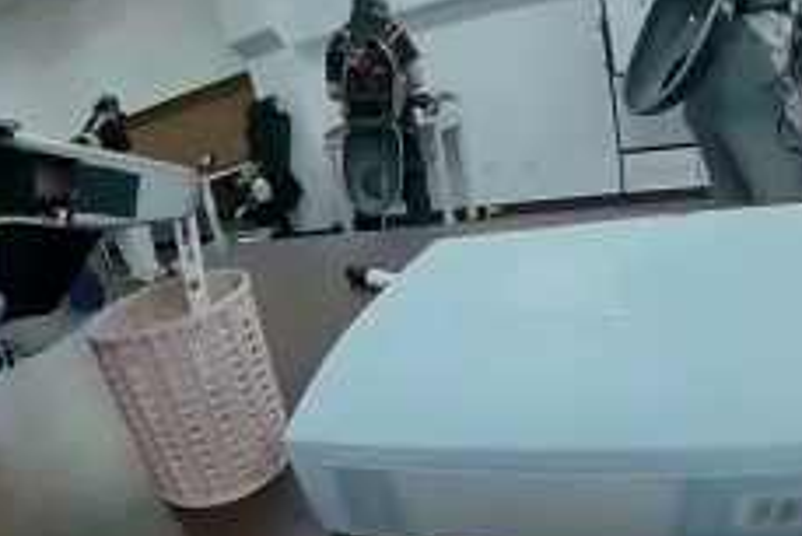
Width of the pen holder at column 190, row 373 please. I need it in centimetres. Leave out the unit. 7.6
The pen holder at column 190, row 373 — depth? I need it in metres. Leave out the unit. 0.232
